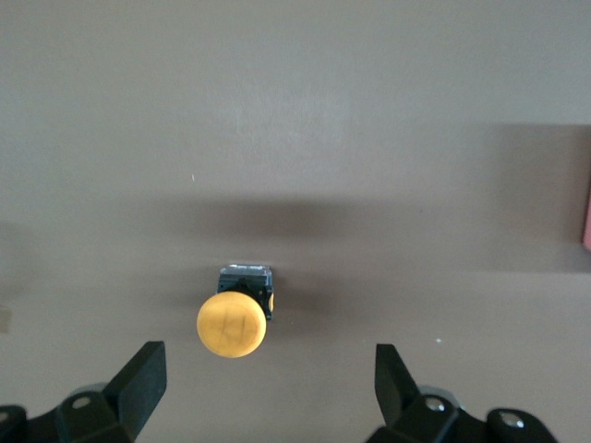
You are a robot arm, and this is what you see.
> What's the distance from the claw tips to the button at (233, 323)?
41 mm.
